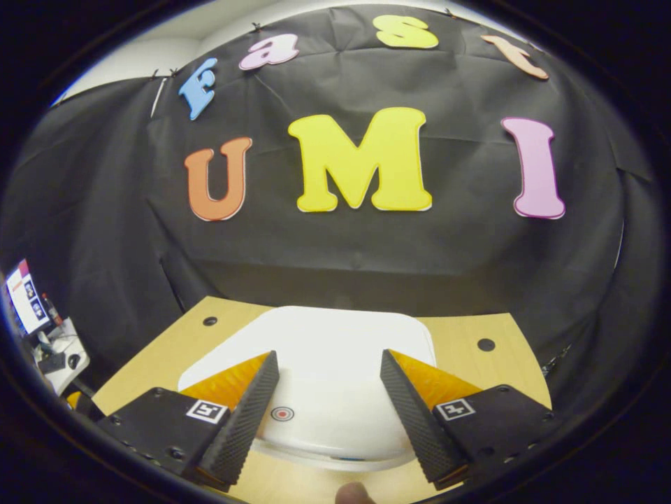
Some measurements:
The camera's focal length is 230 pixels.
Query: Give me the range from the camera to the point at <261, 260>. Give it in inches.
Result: 26.6 inches
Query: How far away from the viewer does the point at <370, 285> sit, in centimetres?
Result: 61.0 centimetres
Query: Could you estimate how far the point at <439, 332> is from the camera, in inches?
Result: 21.6 inches
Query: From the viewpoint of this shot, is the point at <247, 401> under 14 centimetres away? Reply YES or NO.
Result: YES
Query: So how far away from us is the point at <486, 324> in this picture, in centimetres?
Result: 53.4 centimetres
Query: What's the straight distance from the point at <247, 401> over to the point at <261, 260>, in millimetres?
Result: 632 millimetres
